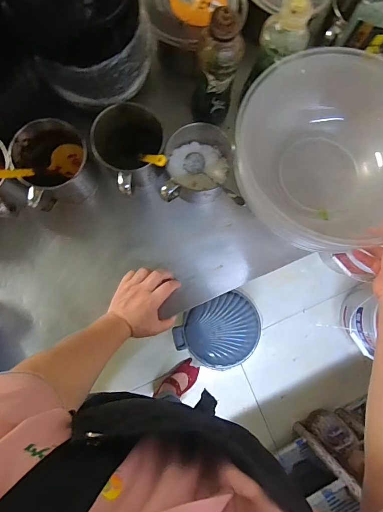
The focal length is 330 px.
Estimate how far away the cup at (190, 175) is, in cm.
58.1
